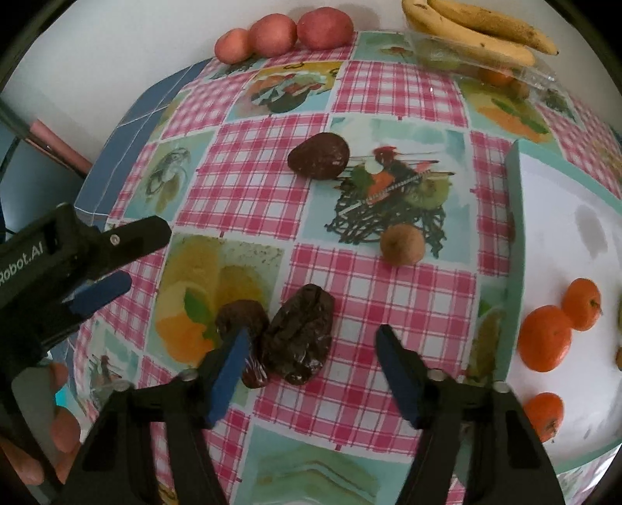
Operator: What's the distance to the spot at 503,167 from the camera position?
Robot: 13.1 cm.
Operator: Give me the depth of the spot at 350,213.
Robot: I'd estimate 15.8 cm.
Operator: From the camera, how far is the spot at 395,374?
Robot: Roughly 8.7 cm from the viewpoint.
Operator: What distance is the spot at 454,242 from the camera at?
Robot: About 13.4 cm from the camera.
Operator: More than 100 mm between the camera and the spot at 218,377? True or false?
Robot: False.
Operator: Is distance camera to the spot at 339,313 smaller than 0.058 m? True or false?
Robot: False.
